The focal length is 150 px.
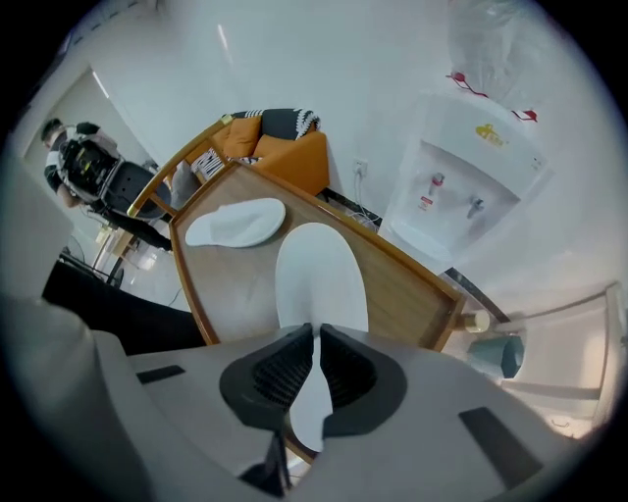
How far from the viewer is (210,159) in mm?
1137

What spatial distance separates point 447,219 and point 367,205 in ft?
2.009

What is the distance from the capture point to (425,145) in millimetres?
226

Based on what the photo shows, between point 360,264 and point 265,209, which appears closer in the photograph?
point 360,264

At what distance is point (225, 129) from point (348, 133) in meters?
1.316

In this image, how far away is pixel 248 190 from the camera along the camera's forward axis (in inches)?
12.83

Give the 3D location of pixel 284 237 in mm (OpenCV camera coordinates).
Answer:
(-55, -25, 248)

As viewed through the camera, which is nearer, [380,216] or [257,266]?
[257,266]

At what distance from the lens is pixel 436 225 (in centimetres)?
37.0

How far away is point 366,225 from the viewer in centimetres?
95.8

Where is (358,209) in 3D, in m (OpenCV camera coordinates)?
(0.290, -0.300, 0.983)

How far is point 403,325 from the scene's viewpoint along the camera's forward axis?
0.157 metres

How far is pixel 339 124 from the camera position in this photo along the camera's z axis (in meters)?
0.602

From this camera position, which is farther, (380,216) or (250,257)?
(380,216)

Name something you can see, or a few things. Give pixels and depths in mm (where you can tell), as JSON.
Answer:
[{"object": "person", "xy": [83, 162]}, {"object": "white slipper", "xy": [319, 279]}, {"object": "teal bin", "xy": [500, 356]}, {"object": "black-and-white throw", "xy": [289, 121], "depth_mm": 695}, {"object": "wooden table", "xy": [397, 285], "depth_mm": 178}, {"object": "orange sofa", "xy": [286, 152], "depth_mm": 641}]

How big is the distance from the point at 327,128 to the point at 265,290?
0.870 metres

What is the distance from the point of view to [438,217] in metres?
0.347

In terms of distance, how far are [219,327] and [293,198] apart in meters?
0.269
